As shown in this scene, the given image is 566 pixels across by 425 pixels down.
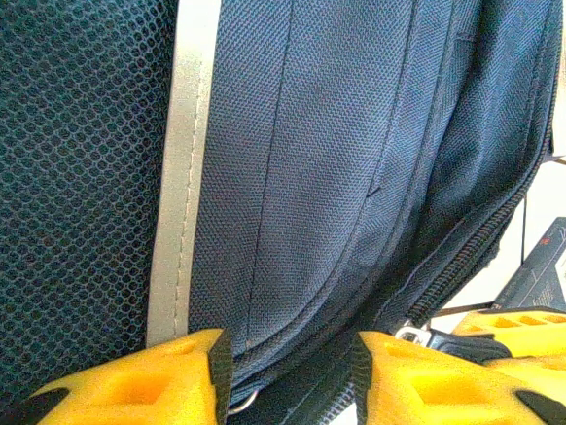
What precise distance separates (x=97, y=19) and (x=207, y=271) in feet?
0.177

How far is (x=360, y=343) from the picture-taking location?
0.288 feet

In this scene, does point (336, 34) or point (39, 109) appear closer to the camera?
point (39, 109)

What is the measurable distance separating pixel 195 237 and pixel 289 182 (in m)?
0.028

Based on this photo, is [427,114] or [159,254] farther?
[427,114]

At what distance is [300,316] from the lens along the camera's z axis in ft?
0.351

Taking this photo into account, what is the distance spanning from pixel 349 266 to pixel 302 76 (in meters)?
0.059

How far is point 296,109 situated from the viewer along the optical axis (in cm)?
9.2

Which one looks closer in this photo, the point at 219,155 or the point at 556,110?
the point at 219,155

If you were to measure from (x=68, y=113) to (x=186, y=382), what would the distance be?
0.175ft

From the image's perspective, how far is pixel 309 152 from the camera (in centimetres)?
9.7

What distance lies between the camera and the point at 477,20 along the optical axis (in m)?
0.135

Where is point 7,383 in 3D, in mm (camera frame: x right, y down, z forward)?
(-50, 31, 70)

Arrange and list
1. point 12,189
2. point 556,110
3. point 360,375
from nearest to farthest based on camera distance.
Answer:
point 12,189, point 360,375, point 556,110

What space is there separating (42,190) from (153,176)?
0.064ft

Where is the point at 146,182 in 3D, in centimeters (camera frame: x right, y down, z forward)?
(-2.7, -0.6, 7.5)

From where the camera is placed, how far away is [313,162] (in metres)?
0.098

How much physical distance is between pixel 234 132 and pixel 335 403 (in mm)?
79

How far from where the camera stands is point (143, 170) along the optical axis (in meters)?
0.075

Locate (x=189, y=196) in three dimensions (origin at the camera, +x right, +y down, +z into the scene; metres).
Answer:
(-0.019, -0.003, 0.078)

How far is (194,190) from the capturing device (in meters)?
0.078

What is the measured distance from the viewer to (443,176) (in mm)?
140

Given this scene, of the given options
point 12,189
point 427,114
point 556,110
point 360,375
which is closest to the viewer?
point 12,189
